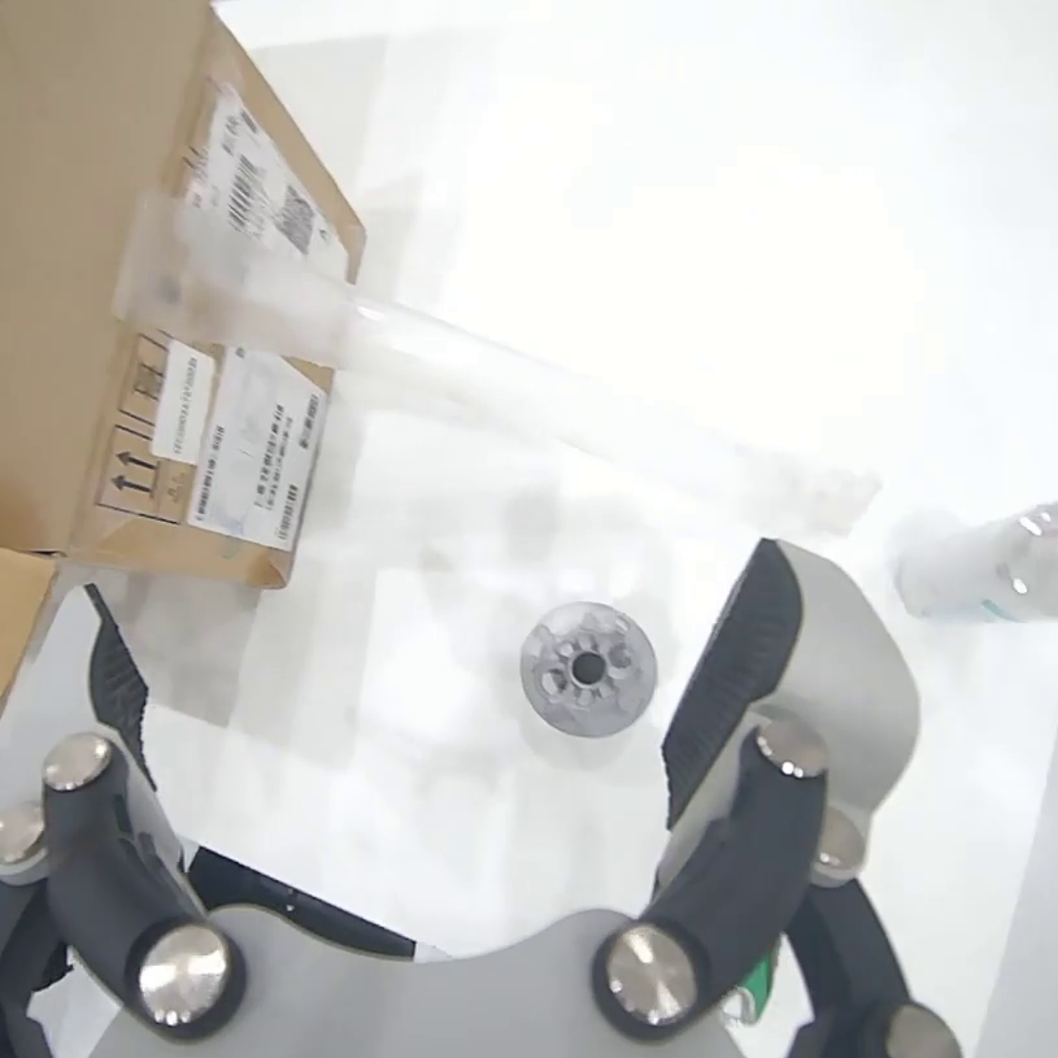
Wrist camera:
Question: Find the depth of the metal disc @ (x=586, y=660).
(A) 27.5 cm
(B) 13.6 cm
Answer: (A) 27.5 cm

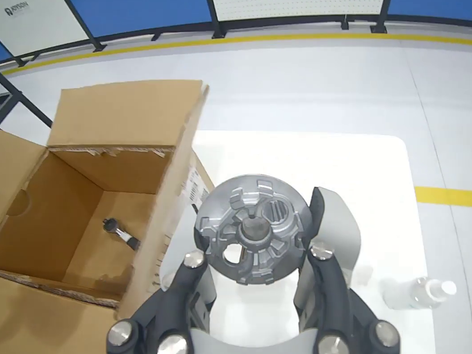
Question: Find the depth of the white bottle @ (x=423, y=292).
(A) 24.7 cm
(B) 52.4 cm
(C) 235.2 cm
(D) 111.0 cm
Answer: (A) 24.7 cm

